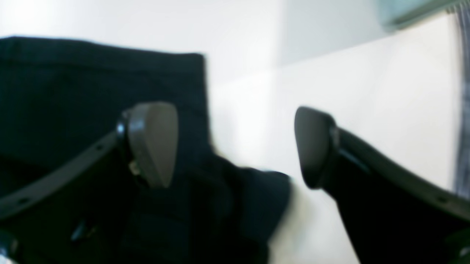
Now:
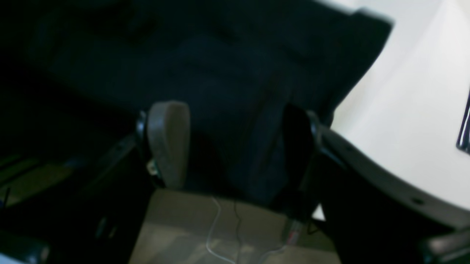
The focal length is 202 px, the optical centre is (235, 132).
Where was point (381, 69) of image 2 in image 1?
hidden
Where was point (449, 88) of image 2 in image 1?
[403, 161]
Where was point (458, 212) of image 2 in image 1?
on the gripper
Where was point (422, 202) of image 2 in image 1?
on the gripper
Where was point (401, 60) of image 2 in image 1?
hidden
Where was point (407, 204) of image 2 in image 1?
on the gripper
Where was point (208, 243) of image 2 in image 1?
out of view
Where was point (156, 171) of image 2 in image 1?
on the gripper
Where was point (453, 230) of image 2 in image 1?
on the gripper
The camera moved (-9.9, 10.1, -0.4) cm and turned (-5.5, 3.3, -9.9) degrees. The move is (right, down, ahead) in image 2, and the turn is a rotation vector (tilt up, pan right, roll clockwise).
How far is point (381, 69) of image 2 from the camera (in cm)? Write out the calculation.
Same point in image 1: hidden, so can't triangulate
Depth by eye ≈ 22.3 cm
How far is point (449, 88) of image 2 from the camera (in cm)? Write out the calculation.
Same point in image 1: (403, 161)
Lens distortion: too large to triangulate
Depth by eye ≈ 25.5 cm
